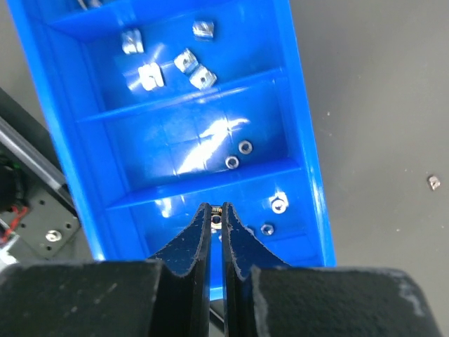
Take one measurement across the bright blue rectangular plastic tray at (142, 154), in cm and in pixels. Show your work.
Physical span ~ 20.4 cm
Edge pixels: (51, 133), (312, 133)
Span in pixels = 312 - 51 = 261 px
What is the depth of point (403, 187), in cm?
28.6
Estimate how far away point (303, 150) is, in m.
0.206
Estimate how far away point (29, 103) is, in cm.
30.1
